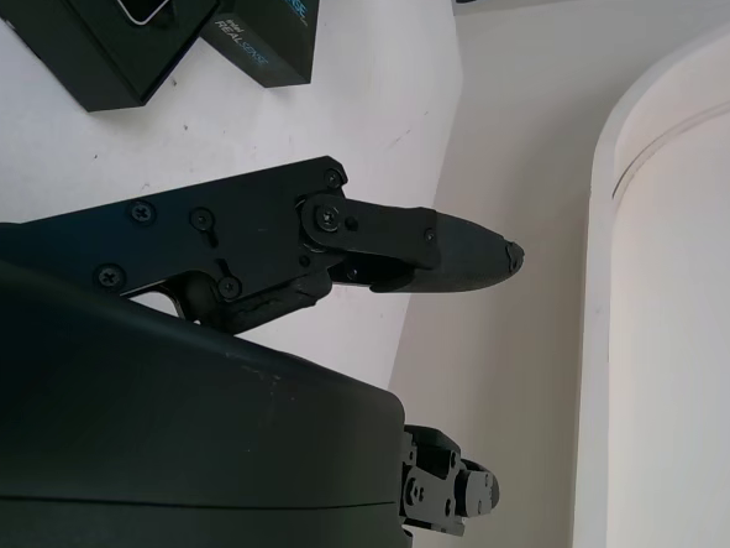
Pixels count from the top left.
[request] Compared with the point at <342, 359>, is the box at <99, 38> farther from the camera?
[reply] No.
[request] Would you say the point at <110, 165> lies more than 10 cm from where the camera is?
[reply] Yes.
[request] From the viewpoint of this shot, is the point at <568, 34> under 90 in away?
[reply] Yes.
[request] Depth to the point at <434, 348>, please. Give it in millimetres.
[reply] Somewhere near 974 mm.
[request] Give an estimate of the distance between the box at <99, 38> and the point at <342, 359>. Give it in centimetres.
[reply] 40.0 cm
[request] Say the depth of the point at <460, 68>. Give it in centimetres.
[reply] Roughly 88.4 cm.
